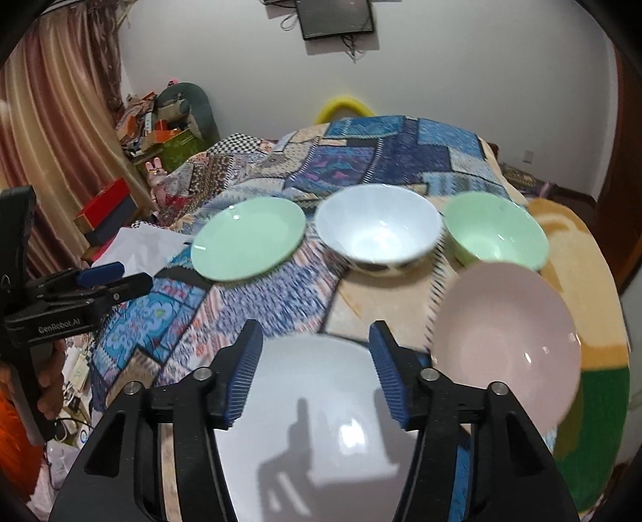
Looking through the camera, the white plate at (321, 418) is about 17.2cm away.
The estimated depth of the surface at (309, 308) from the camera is 24.8cm.
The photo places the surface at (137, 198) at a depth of 137.0cm.
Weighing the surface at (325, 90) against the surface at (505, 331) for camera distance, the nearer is the surface at (505, 331).
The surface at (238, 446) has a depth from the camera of 16.4cm.
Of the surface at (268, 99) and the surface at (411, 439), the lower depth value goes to the surface at (411, 439).
